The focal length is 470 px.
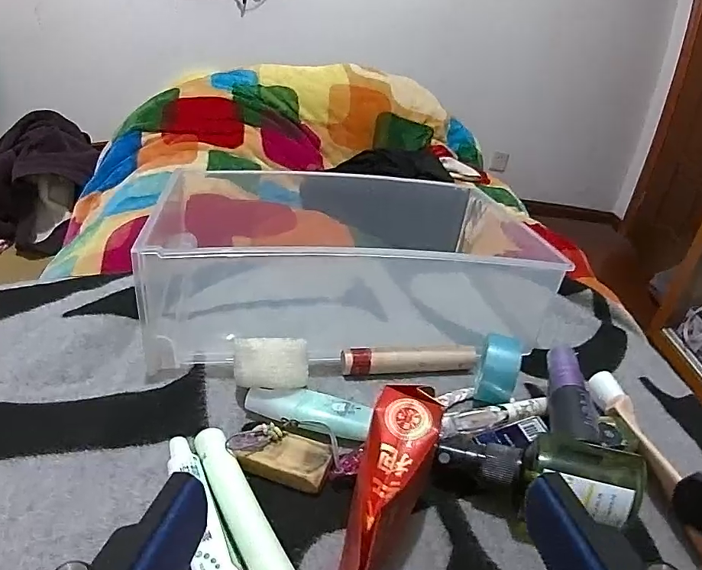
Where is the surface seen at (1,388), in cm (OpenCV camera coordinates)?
(-20.0, 5.0, 20.9)

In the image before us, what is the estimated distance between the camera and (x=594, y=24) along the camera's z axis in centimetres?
172.9

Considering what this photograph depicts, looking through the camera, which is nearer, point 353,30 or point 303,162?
point 303,162

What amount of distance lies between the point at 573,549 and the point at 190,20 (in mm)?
1828

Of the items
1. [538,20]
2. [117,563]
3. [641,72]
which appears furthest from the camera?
[641,72]

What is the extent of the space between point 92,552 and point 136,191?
62.8 cm

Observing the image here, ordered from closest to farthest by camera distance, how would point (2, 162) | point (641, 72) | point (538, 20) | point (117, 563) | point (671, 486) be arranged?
point (117, 563)
point (671, 486)
point (2, 162)
point (538, 20)
point (641, 72)

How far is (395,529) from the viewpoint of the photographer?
0.148 meters

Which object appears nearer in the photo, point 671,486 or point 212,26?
point 671,486

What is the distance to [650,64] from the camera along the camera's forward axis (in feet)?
6.163

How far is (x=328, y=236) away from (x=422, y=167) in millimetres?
555

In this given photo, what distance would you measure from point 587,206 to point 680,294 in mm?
1198

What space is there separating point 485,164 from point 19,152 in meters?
1.875

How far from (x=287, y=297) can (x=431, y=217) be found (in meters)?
0.207

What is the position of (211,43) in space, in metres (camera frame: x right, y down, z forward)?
(-0.512, -0.907, 1.524)

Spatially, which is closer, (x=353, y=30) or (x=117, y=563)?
(x=117, y=563)

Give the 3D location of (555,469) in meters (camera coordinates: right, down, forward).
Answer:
(0.083, 0.072, 0.165)

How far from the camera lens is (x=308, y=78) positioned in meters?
0.934

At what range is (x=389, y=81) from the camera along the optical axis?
0.984m

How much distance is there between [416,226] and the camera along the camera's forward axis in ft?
1.357

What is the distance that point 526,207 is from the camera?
7.365 feet

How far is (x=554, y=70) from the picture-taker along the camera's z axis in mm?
1858

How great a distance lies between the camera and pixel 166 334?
0.790 ft
